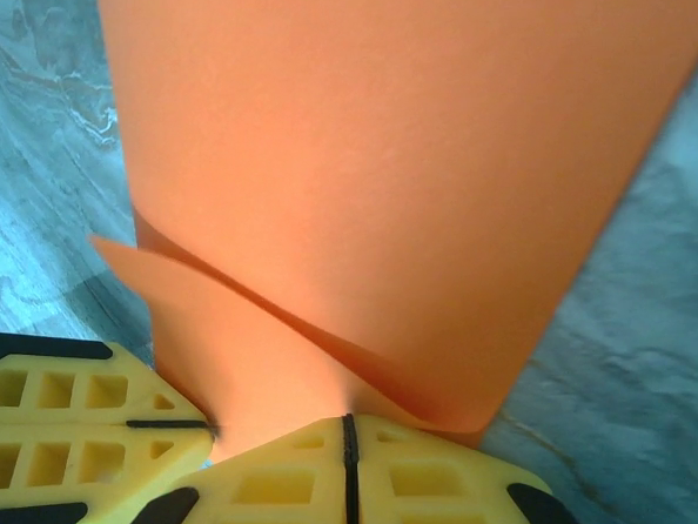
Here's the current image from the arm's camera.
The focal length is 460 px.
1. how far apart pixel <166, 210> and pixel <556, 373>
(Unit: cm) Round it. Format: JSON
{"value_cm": 9}
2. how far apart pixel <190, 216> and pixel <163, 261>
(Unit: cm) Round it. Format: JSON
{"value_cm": 2}
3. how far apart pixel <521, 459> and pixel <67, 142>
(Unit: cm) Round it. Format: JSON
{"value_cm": 14}
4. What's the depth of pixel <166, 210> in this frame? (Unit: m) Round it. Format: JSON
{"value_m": 0.11}
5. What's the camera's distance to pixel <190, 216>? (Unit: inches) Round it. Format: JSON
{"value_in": 4}
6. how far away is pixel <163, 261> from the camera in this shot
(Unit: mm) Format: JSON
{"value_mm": 116}
